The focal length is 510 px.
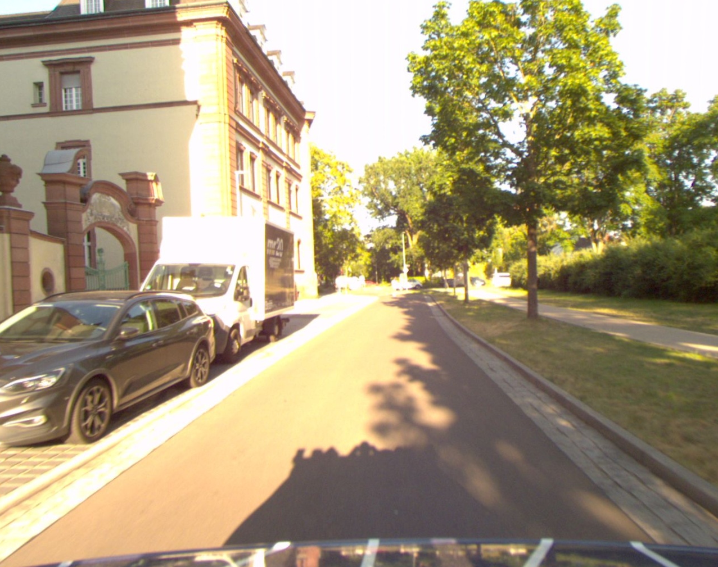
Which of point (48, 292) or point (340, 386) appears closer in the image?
point (340, 386)

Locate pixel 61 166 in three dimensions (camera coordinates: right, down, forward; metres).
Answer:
(-9.65, -3.79, 16.95)

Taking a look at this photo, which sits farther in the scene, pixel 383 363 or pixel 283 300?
pixel 283 300

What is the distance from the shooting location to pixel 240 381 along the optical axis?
927cm

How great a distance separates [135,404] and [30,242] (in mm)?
10016

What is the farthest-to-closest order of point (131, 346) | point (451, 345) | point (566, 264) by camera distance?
1. point (566, 264)
2. point (451, 345)
3. point (131, 346)

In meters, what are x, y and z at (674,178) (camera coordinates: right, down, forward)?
(42.34, -14.04, 67.36)

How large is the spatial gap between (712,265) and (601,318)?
140 inches

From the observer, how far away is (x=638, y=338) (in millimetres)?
11409

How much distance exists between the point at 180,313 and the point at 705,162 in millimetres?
62470

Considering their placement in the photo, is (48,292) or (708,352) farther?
(48,292)

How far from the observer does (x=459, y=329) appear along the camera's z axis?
16355 mm

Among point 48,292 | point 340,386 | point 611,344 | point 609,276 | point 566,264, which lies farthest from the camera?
point 566,264

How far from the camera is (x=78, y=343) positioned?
6986 millimetres

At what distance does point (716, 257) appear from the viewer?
15.3 meters

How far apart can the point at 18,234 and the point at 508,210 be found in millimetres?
12042

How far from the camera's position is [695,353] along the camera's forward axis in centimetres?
912

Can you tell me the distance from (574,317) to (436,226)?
880 centimetres

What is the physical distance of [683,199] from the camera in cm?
5830

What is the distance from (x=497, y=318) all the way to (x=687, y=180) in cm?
5283

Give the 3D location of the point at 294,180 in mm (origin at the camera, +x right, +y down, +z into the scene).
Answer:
(-4929, -7883, 39607)

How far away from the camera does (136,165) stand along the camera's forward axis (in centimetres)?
2658

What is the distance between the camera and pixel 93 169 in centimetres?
2689
